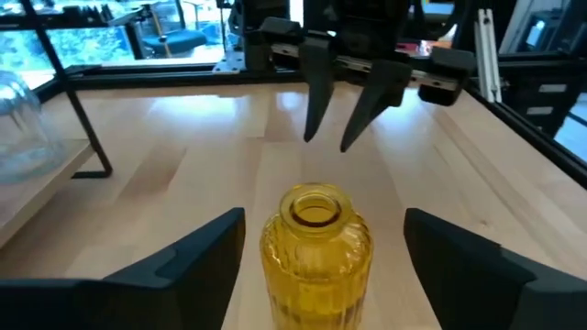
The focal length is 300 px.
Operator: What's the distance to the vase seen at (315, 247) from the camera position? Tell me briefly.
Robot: Approximately 12.3 centimeters.
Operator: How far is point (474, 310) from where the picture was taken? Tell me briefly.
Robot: I'd estimate 7.0 centimeters.
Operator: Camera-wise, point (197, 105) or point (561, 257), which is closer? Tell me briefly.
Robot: Point (561, 257), by the look of it.
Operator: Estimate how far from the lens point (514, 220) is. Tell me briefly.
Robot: It's about 26.1 centimeters away.
